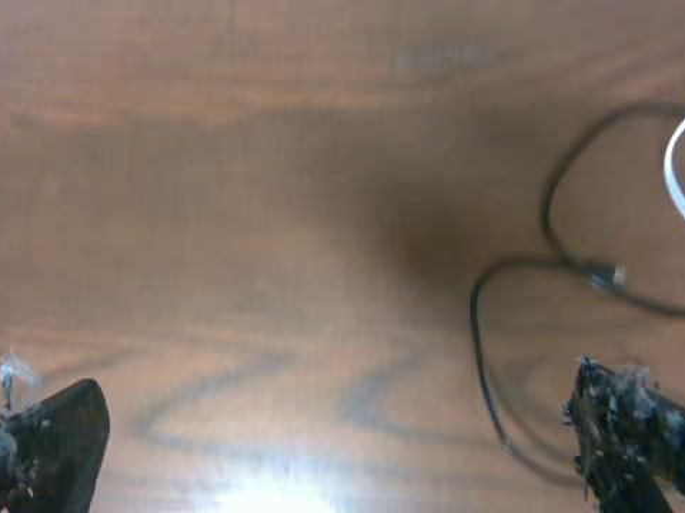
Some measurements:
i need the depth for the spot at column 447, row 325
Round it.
30 cm
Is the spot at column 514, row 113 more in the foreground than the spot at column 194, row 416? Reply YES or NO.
NO
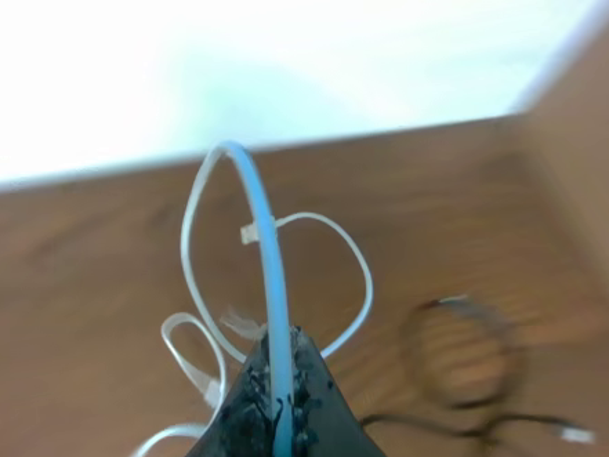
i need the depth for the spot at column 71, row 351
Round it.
45 cm
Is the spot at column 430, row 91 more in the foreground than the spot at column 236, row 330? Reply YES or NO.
NO
